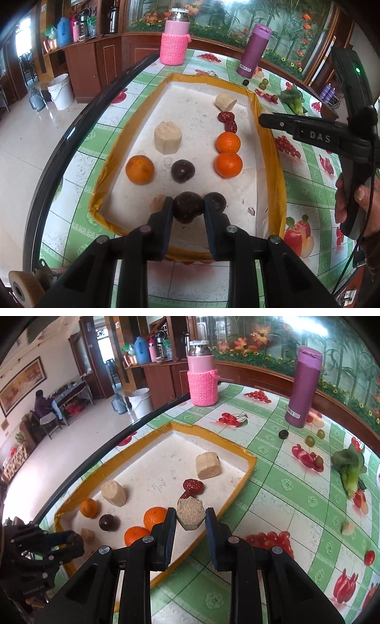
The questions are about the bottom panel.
From the camera, how far is point [70, 422]? Maybe 97.1 in.
camera to point [236, 547] distance pls That's 2.8 in.
Which one is closer up, point [204, 592] or point [275, 451]? Should be point [204, 592].
Please verify whether the lens is less than 4.3 in from point [204, 500]. nope
So how far away from us is point [205, 379] in this picture? The camera is 11.8 in from point [205, 379].
Compute the norm of the vector from point [204, 592] to point [236, 547]. It comes to 4.5 in.
